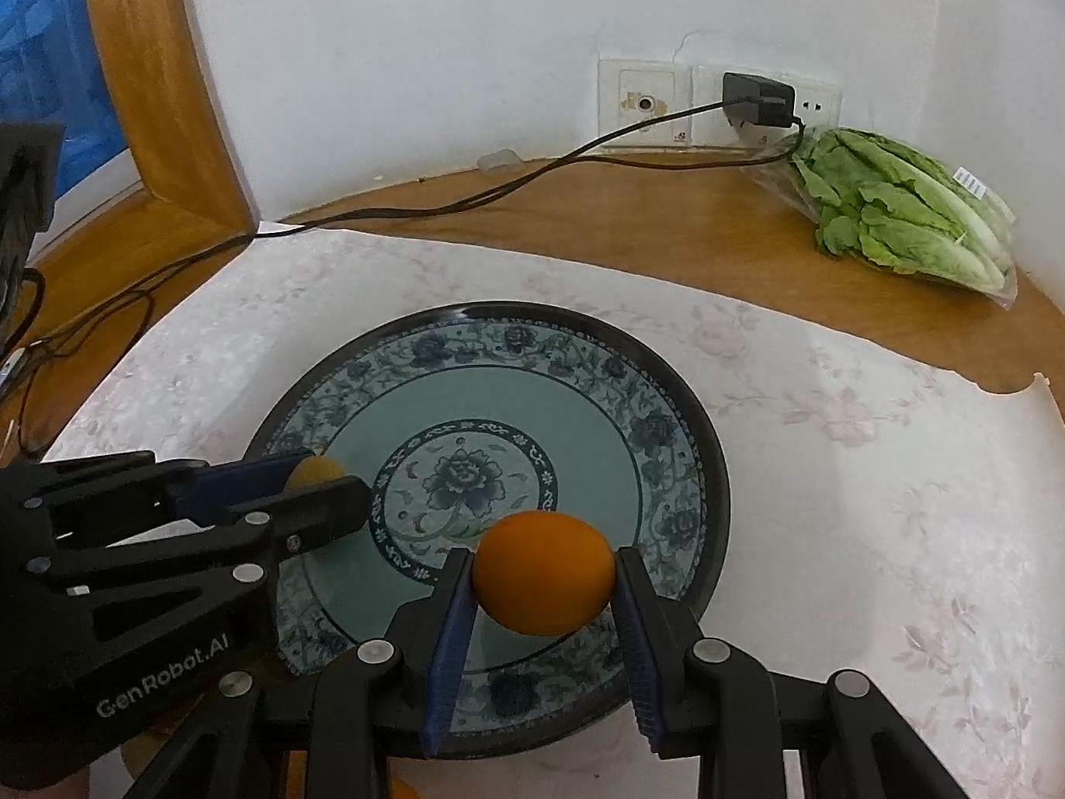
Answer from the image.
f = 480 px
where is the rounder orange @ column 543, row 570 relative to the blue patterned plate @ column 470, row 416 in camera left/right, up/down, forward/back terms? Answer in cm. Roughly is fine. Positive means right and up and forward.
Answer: 3, -4, -8
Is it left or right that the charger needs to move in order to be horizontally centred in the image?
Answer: left
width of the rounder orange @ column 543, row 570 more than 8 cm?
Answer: no
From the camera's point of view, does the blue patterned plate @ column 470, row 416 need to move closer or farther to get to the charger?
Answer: farther
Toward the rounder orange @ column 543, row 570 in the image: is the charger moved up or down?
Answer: down
